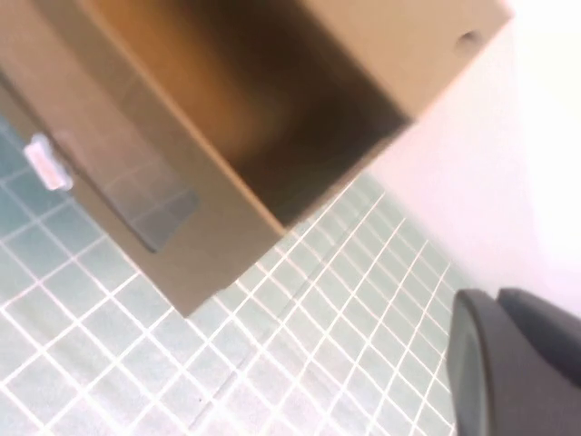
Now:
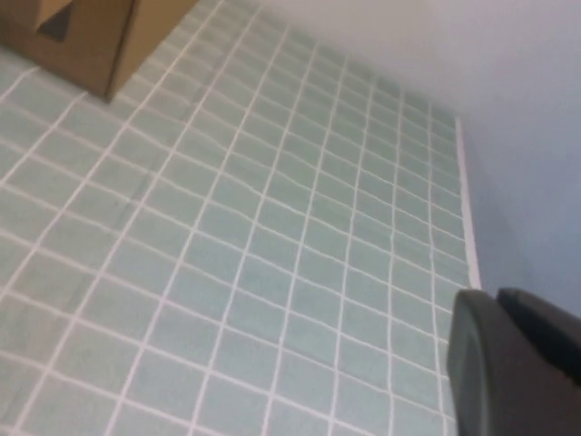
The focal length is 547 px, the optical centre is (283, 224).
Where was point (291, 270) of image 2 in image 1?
out of view
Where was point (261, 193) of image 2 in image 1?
[324, 411]
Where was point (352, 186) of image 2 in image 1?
[409, 419]
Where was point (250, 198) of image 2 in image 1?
[312, 415]
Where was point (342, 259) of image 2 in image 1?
out of view
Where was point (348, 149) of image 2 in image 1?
[417, 373]
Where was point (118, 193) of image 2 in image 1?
[203, 388]
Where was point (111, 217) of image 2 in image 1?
[190, 414]
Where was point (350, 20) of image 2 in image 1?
[462, 236]
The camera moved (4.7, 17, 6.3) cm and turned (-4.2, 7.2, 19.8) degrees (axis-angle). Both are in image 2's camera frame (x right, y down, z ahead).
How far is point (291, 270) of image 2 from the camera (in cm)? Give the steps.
Same point in image 1: out of view, so can't triangulate
Estimated depth ≈ 47.9 cm
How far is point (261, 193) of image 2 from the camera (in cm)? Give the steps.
Same point in image 1: (324, 411)
Lens distortion: small
Without the rotation = (324, 411) rotated by (4.2, -7.2, -19.8) degrees = (309, 354)
Shift in y = 354 − 193 = 161 px
Pixels from centre = 354 − 224 = 130 px
Depth = (focal length × move down − pixels from centre × move ahead) / shift = (547 × 17 − 130 × 6.3) / 161 = (9299 − 819) / 161 = 8480 / 161 = 52.7 cm
